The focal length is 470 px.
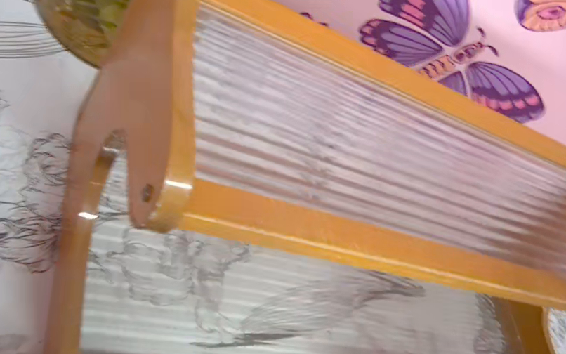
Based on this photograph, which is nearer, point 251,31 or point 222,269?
point 251,31

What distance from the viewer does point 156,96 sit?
0.602 ft

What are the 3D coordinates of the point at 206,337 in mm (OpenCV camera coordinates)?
(-57, 106, 330)

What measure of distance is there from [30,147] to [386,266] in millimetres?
246

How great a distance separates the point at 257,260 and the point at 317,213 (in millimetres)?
182

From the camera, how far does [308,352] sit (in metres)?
0.378

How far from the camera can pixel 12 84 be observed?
12.72 inches

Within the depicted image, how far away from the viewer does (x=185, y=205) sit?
165 mm

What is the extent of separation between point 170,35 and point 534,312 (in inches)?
19.08

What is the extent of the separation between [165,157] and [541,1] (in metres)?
0.620

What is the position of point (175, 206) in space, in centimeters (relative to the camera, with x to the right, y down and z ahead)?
(-3.9, 1.0, 16.2)

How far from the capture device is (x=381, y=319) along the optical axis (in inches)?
17.55

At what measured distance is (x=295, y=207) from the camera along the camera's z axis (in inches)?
8.20

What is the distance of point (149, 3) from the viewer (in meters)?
0.216

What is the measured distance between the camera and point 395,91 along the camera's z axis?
1.061ft

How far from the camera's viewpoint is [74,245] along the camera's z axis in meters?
0.257

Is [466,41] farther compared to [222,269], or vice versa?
[466,41]

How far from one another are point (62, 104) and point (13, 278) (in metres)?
0.133

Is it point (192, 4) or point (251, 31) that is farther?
point (251, 31)

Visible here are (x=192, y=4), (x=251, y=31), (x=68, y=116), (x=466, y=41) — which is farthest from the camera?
(x=466, y=41)

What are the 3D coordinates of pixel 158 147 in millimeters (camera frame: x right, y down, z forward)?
(-47, -10, 170)

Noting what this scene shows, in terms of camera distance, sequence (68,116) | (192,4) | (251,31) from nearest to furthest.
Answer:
(192,4) < (251,31) < (68,116)

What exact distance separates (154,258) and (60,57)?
171 millimetres
